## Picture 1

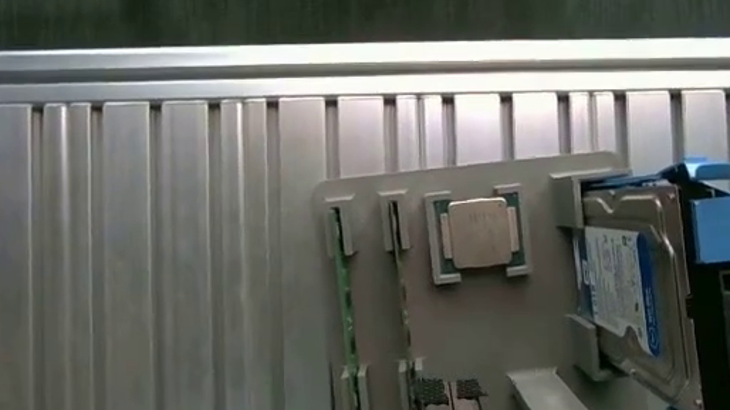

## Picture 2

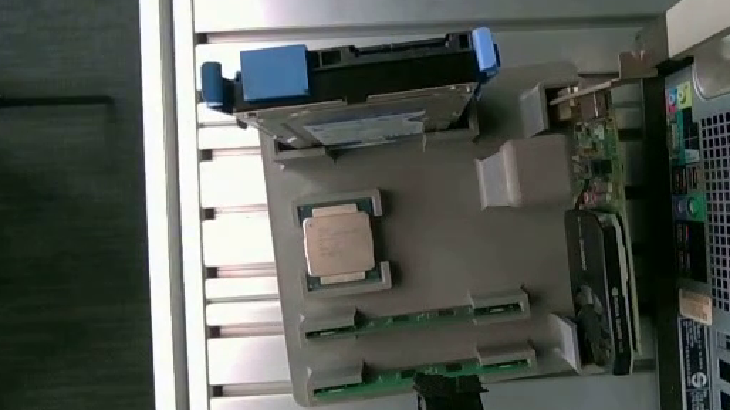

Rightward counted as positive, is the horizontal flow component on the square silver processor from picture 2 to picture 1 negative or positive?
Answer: positive
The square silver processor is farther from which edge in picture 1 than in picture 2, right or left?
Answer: left
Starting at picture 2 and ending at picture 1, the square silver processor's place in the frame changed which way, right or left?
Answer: right
